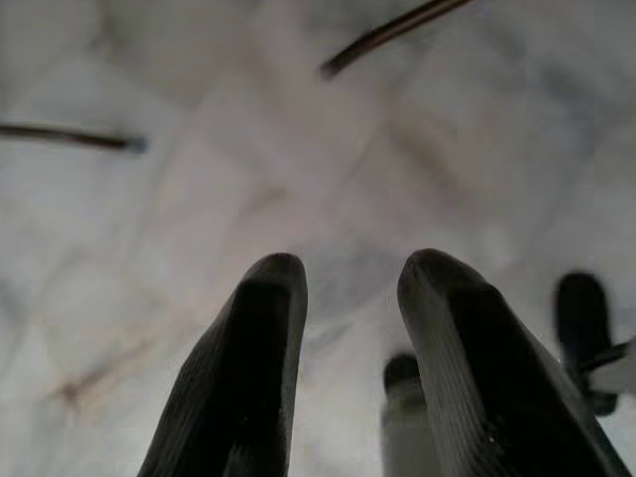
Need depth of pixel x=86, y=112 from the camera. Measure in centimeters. 80 centimeters
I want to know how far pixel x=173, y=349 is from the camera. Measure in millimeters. 701 millimeters
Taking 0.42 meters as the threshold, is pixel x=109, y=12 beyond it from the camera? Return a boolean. true
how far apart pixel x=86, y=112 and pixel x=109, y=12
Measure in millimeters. 194 millimeters
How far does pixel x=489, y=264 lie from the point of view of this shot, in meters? 0.62 meters
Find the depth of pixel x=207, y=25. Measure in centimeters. 79 centimeters
